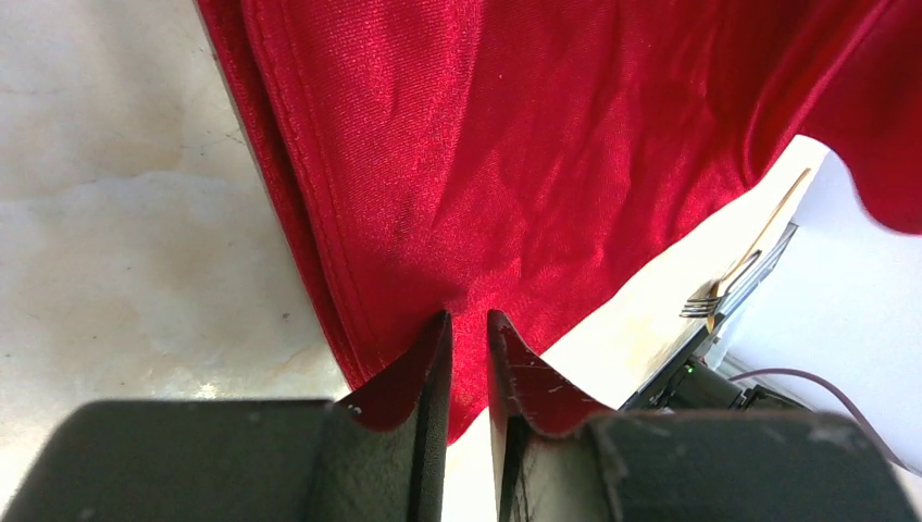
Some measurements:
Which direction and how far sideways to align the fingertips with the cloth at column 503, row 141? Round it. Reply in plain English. Something like 1 cm to the right.
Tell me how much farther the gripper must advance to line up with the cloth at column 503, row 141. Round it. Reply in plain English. The cloth at column 503, row 141 is 3 cm ahead.
